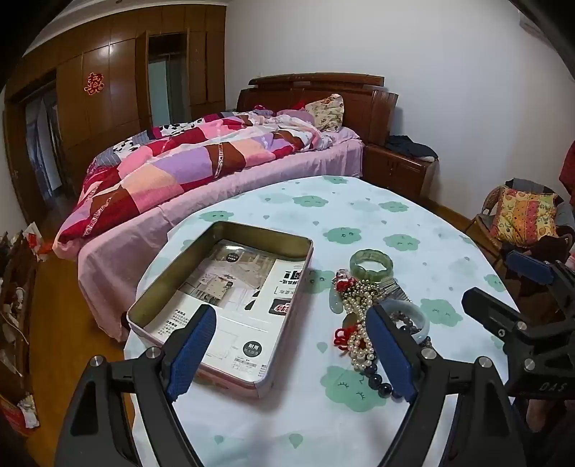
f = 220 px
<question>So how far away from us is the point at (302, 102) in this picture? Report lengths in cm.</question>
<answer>177.9 cm.</answer>
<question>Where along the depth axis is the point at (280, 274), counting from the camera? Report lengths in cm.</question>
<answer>29.5 cm.</answer>
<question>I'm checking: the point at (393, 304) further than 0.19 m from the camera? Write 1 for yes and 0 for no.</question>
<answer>1</answer>
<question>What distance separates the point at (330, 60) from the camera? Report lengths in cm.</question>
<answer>160.1 cm.</answer>
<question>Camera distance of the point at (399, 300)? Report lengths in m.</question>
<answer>0.243 m.</answer>
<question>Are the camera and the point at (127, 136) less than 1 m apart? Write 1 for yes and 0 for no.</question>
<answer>0</answer>
